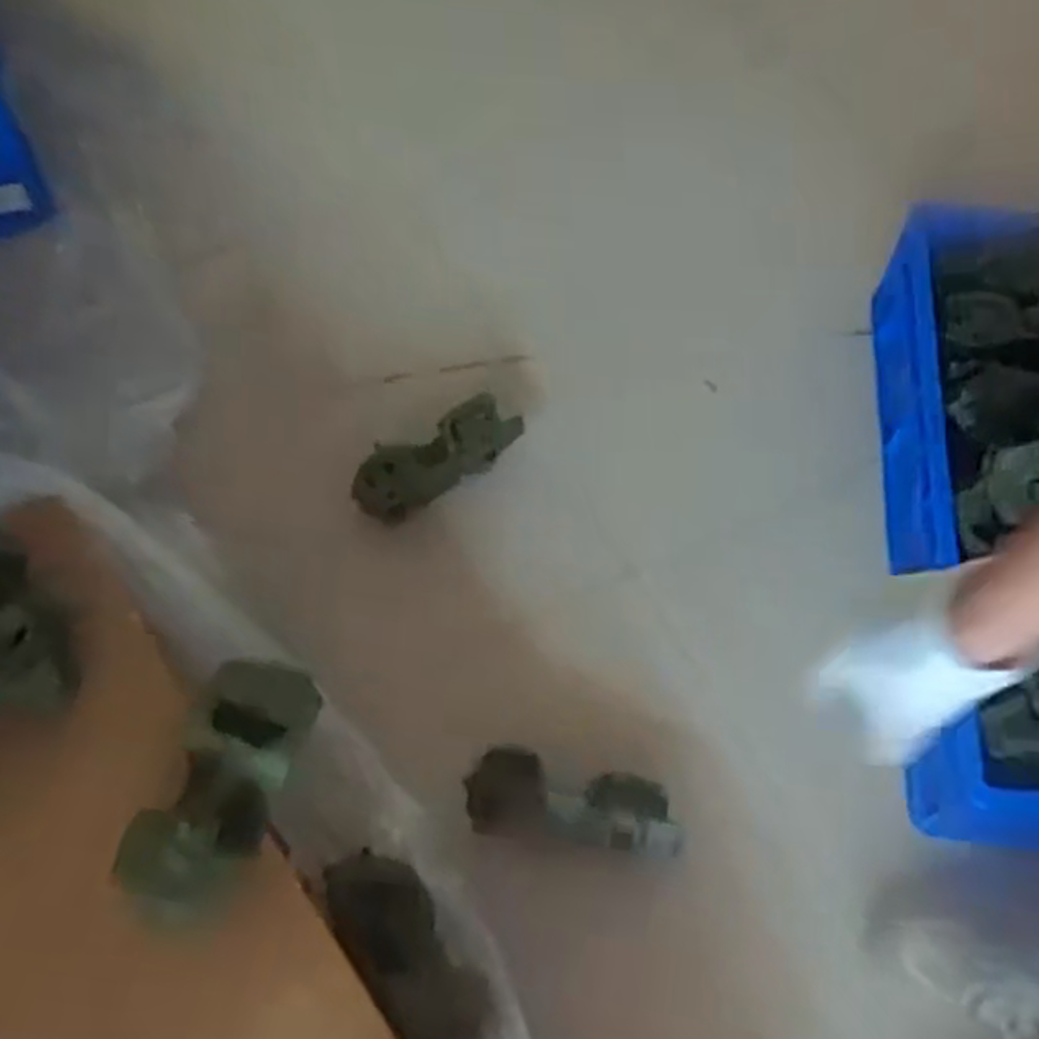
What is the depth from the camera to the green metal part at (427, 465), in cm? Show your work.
Opposite edges: (360, 509), (519, 415)
Real size across the line of sight ~ 19.3 cm
Apparent size = sqrt((519 - 360)**2 + (509 - 415)**2) = 185 px
Focal length ~ 1050 px
Depth = focal length * real size / apparent size = 1050 * 19.3 / 185 = 109.5 cm
